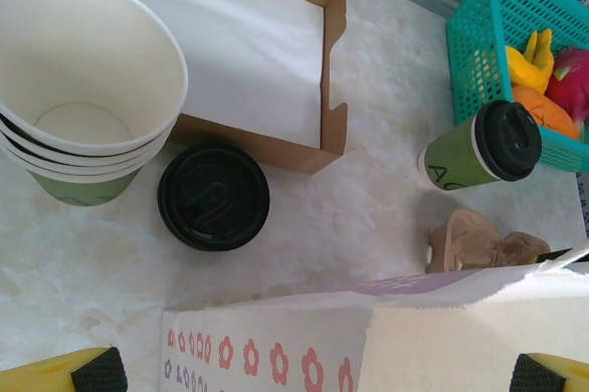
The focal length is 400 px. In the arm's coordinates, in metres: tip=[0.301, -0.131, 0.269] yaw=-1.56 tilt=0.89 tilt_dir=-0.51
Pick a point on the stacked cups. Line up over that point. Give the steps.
Stacked cups: pixel (84, 92)
Going straight down, the gripper lands at: (143, 349)
Offset right in the picture ≈ -0.067 m
Offset up in the picture ≈ 0.162 m
Picture right, in the arm's axes = (cos(yaw), sin(yaw)) = (cos(-1.56), sin(-1.56)) = (0.011, -1.000)
Picture up, in the arm's axes = (-sin(yaw), cos(yaw)) = (1.000, 0.011)
Move = offset right * picture right + offset up * picture up = -0.067 * (0.011, -1.000) + 0.162 * (1.000, 0.011) = (0.161, 0.069) m
Target = tip + move = (0.301, -0.131) + (0.161, 0.069) = (0.462, -0.062) m
Distance to move = sqrt(0.161^2 + 0.069^2) = 0.175 m
Lined up before moving (within 0.02 m)? 0.175 >= 0.02, so no
